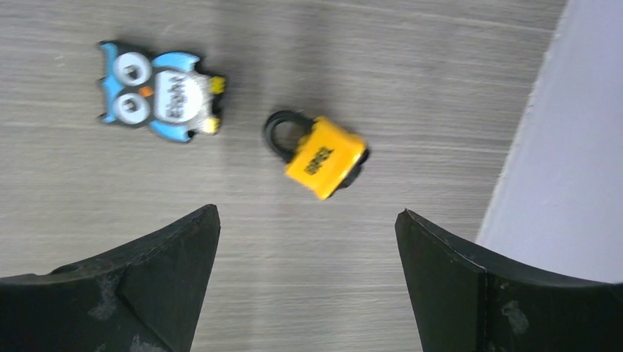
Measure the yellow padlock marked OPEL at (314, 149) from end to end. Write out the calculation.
True span ≈ 7.1 cm
Endpoints: (270, 117), (355, 178)
Apparent span = sqrt((355 - 270)^2 + (178 - 117)^2) = 105 px
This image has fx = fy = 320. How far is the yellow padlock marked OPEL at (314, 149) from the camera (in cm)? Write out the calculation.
Distance from the camera = focal length * true span / apparent span = 320 * 7.1 / 105 = 21.6 cm
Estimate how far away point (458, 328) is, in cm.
8.6
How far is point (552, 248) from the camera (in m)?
0.280
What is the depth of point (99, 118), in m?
0.205
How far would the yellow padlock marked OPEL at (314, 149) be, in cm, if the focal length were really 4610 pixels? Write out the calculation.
Distance from the camera = focal length * true span / apparent span = 4610 * 7.1 / 105 = 311.7 cm
